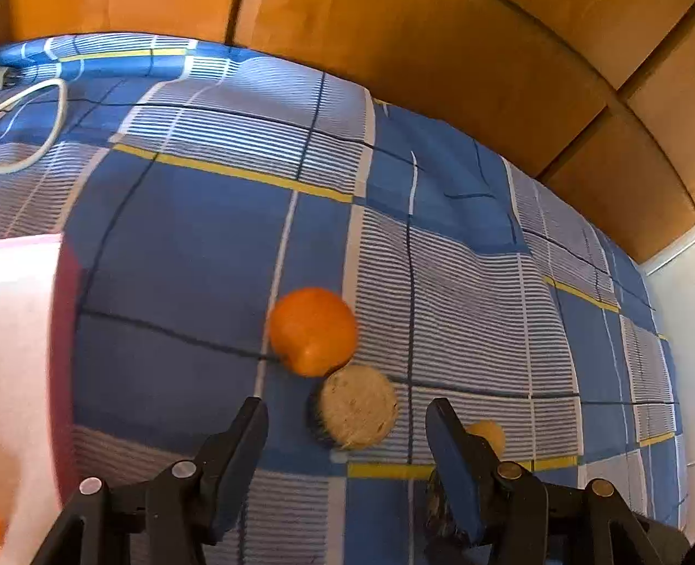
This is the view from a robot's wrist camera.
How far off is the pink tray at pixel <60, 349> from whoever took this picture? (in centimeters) Its depth is about 9.6 centimeters.
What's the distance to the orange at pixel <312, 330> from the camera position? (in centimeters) 13.2 centimeters, roughly.
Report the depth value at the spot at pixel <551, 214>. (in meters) About 0.310 meters.
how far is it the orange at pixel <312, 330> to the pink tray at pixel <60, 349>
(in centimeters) 10.8 centimeters
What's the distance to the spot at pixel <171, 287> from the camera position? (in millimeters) The spot at pixel <171, 287> sits about 146 millimeters away.
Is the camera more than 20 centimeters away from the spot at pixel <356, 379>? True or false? false
